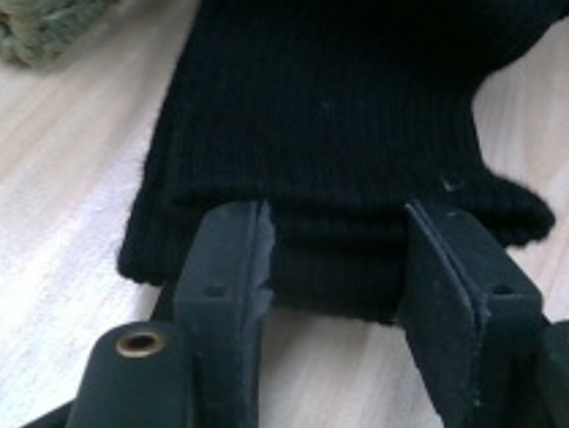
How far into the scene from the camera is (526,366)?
0.244 ft

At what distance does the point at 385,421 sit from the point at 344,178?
0.182ft

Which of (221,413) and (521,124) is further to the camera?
(521,124)

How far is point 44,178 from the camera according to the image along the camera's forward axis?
13.5 cm

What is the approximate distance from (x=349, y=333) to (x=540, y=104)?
0.103 metres

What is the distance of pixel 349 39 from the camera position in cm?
12.7

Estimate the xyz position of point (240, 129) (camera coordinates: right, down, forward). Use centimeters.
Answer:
(-0.8, -1.5, 10.8)

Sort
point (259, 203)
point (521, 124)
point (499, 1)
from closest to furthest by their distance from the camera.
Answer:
point (259, 203), point (499, 1), point (521, 124)

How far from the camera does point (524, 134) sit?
176 millimetres

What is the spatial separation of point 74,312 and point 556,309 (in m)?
0.114

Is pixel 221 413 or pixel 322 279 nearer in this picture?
pixel 221 413

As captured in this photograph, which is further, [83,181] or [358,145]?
[83,181]

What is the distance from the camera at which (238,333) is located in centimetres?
7.2

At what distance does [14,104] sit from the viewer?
14.3 cm

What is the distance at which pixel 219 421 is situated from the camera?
0.073 metres

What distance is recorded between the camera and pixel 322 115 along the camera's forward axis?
0.117m

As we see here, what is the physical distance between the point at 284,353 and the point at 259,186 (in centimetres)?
4.6

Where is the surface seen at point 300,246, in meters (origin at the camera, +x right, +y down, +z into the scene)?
(0.003, 0.005, 0.097)

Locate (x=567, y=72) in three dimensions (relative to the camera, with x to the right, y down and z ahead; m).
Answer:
(0.094, -0.047, 0.195)

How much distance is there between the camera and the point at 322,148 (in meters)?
0.109

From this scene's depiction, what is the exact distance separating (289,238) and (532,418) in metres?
0.043

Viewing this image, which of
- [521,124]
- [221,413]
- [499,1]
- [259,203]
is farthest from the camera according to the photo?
[521,124]
